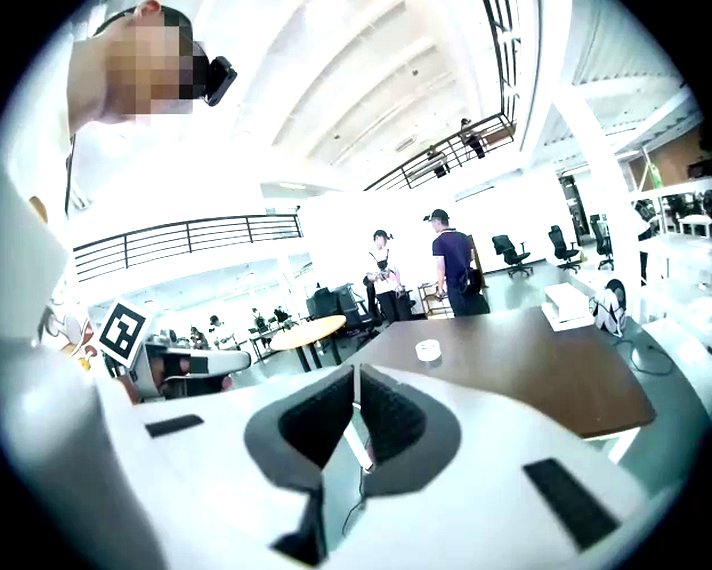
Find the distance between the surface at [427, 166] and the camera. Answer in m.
~3.84 metres

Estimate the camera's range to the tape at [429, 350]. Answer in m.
~0.72 metres

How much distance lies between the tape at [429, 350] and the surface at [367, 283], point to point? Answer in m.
~1.96 metres

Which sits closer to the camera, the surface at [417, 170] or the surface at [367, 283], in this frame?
the surface at [367, 283]

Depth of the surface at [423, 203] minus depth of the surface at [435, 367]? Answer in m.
~2.08 metres

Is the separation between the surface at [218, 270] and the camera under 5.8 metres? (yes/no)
yes

